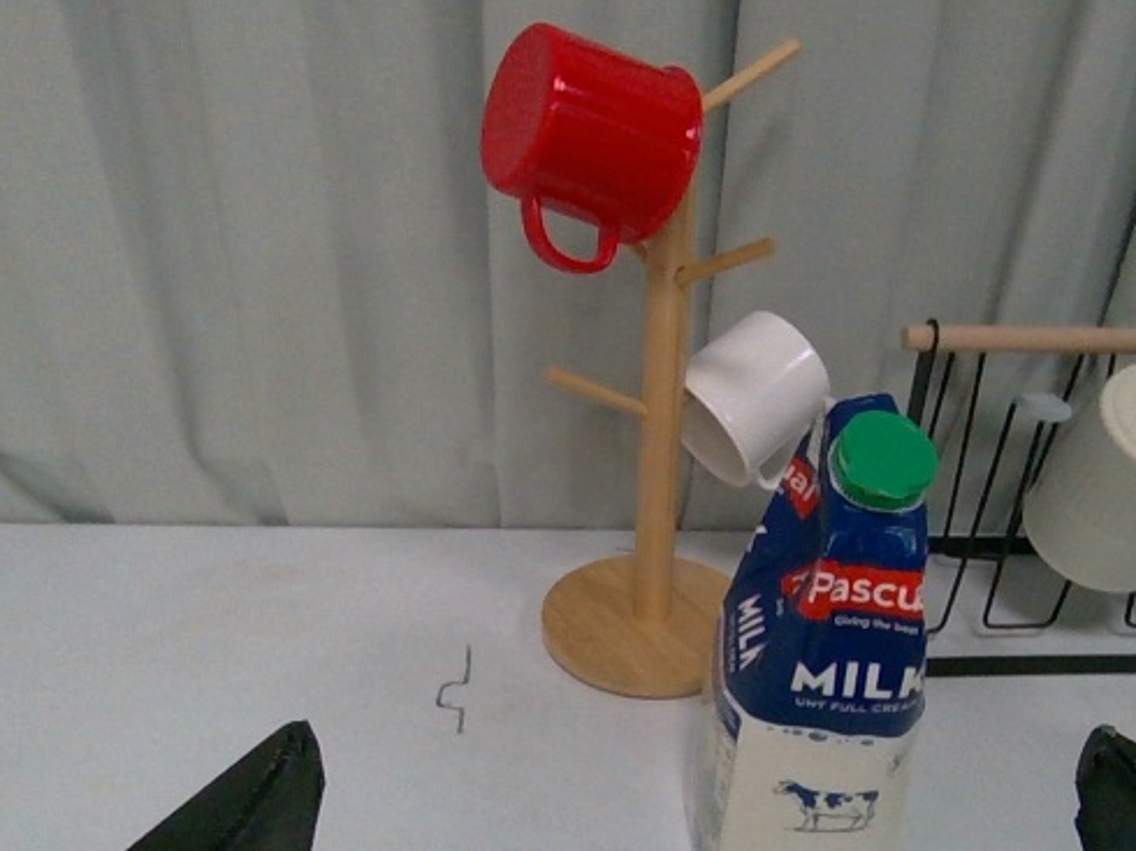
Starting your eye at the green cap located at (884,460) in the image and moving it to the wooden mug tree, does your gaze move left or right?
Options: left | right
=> left
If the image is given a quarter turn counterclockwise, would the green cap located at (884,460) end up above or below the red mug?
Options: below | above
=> above
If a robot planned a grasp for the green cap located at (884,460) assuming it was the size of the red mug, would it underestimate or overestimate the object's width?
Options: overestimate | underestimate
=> overestimate
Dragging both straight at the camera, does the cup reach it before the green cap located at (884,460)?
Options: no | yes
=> no
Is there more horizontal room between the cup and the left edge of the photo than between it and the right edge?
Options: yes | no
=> yes
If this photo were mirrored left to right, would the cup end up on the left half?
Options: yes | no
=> yes
